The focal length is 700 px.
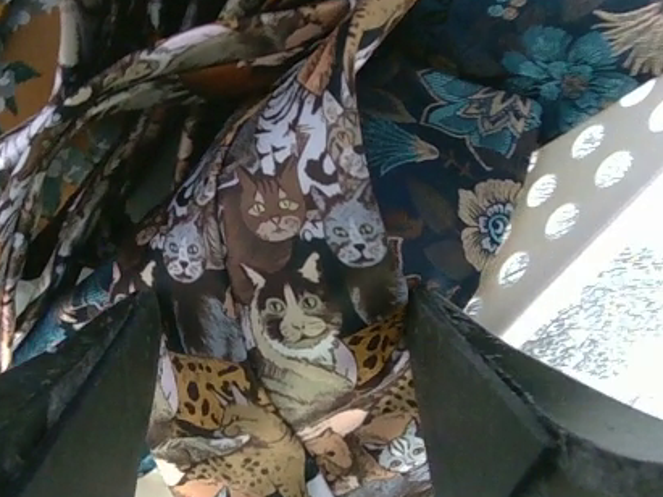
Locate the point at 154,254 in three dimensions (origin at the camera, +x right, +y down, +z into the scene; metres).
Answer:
(-0.036, 0.001, 0.137)

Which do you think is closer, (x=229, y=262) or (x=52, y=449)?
(x=52, y=449)

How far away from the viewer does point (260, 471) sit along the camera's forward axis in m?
0.157

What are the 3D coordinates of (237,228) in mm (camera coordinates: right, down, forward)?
(-17, -4, 125)

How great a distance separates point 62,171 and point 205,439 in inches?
2.78

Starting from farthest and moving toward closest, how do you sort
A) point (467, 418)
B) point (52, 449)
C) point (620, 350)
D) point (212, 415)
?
point (620, 350) > point (212, 415) > point (467, 418) > point (52, 449)

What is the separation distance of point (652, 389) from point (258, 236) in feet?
0.638

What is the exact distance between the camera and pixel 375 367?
139 mm

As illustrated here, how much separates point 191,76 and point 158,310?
51mm

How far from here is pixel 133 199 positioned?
17.7 cm

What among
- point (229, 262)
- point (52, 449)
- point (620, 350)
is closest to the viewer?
point (52, 449)

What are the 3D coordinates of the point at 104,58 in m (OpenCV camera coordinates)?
(-0.049, -0.041, 0.146)

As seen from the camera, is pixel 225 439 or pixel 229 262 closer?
pixel 229 262

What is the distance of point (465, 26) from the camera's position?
0.149 metres

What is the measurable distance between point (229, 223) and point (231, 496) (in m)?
0.070

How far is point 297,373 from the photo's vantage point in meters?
0.138

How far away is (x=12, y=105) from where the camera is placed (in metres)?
0.184

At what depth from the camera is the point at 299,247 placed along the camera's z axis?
0.400 feet

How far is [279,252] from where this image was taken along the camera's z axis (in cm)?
12.3

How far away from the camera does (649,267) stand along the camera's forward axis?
0.237 metres

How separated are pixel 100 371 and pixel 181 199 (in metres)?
0.043
